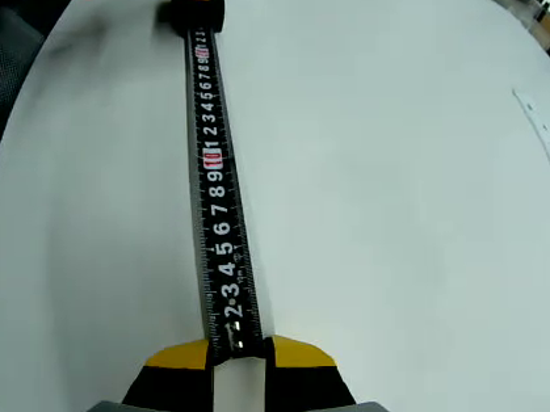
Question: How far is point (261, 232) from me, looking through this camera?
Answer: 14.7 centimeters.

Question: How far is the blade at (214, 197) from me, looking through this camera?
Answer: 13.1 centimeters.

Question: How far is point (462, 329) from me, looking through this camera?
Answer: 13.8 centimeters.

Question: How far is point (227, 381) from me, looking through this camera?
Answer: 11.8 centimeters.

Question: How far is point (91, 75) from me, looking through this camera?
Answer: 17.9 centimeters.

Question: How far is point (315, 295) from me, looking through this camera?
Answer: 13.8 centimeters.

